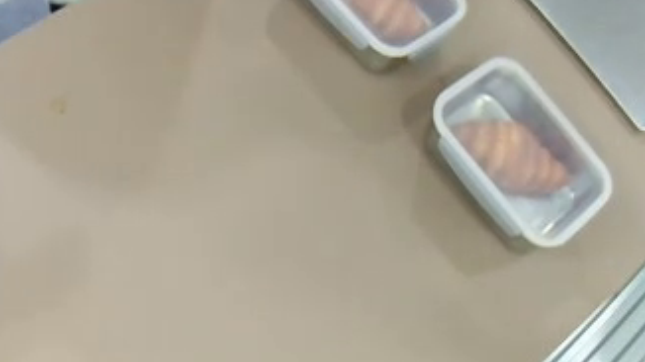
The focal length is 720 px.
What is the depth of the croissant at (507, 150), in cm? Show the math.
Physical span ≈ 10.9 cm
Edges: (480, 121), (549, 195)
Span in pixels = √((549 − 480)² + (195 − 121)²) = 101 px
Distance from the camera = focal length × physical span / span in pixels = 720 × 10.9 / 101 = 77.7 cm
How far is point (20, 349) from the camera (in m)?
0.615
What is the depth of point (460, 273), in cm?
70.6
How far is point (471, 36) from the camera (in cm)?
79.6
